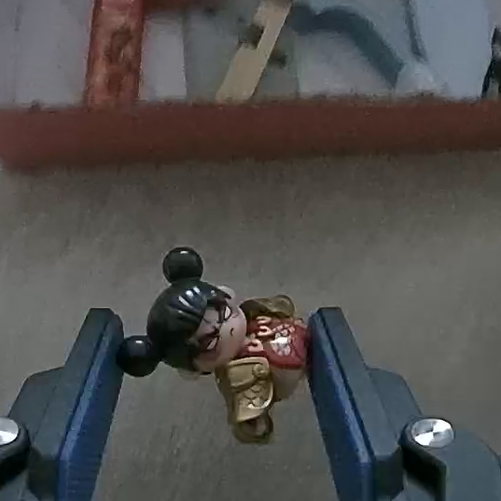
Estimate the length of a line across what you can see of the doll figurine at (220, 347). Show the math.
True size ≈ 3.4 cm
Endpoints: (150, 311), (297, 386)
Apparent size = √((297 - 150)² + (386 - 311)²) = 165 px
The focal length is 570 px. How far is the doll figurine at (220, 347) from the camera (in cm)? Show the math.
Depth = focal length · true size / apparent size = 570 · 3.4 / 165 = 11.7 cm
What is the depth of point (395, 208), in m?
0.20
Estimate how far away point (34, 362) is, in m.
0.15
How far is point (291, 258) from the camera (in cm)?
18.4
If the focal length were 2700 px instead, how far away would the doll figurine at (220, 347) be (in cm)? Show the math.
Depth = focal length · true size / apparent size = 2700 · 3.4 / 165 = 55.6 cm
